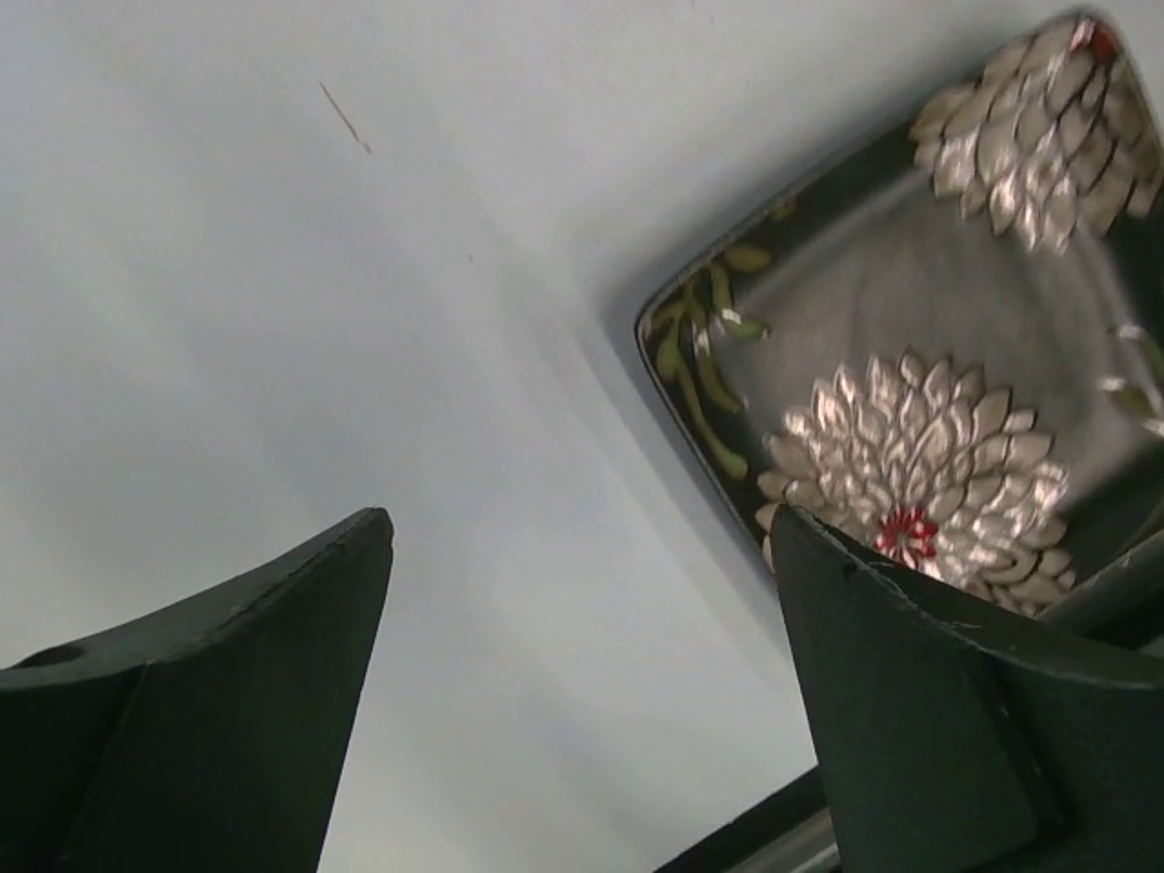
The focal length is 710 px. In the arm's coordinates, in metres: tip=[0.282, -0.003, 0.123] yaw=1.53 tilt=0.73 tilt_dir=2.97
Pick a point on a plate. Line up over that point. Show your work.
Plate: pixel (915, 355)
Spot straight below the gripper: (548, 440)
Offset right in the image ≈ 0.138 m
Offset up in the image ≈ 0.029 m
Image right, in the arm's axes = (cos(yaw), sin(yaw)) = (cos(1.53), sin(1.53)) = (0.041, 0.999)
Image up, in the arm's axes = (-sin(yaw), cos(yaw)) = (-0.999, 0.041)
Move = offset right · image right + offset up · image up = 0.138 · (0.041, 0.999) + 0.029 · (-0.999, 0.041) = (-0.023, 0.139) m
New position = tip + move = (0.282, -0.003) + (-0.023, 0.139) = (0.259, 0.136) m
Length of the move = √((-0.023)² + 0.139²) = 0.141 m
Lined up to begin with (within 0.02 m)? 0.141 ≥ 0.02, so no
